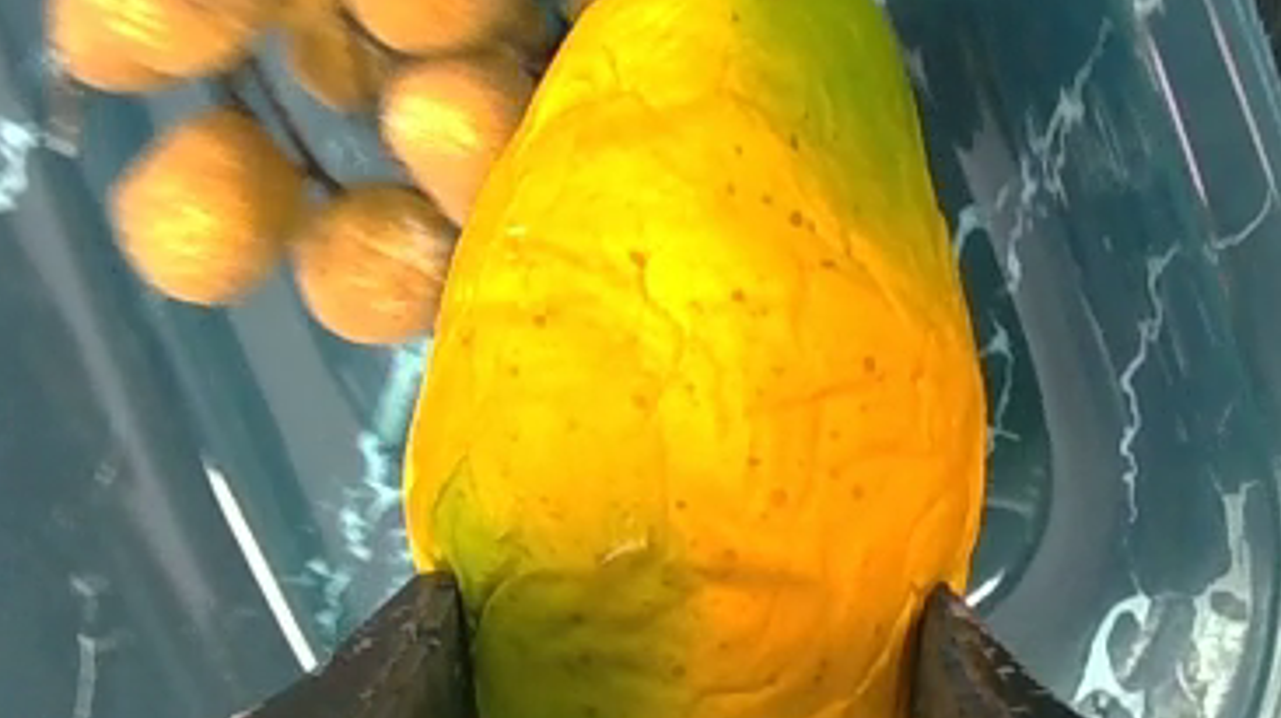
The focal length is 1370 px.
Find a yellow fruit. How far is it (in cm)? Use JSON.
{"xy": [694, 467], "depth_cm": 12.5}
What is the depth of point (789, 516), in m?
0.13
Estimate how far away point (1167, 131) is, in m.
0.22
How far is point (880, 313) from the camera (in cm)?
13.4
